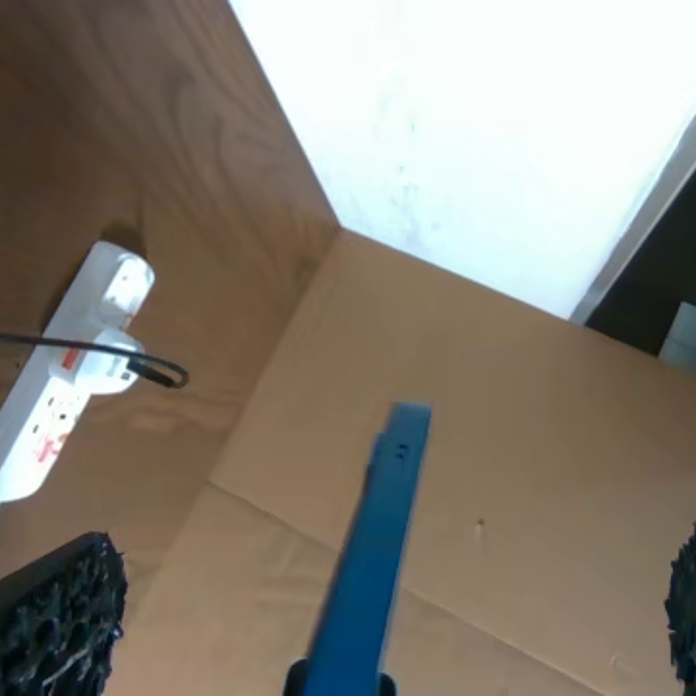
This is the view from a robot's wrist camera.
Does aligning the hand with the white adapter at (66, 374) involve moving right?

no

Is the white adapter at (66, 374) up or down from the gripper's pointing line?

down

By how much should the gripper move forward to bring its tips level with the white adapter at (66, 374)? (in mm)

roughly 313 mm

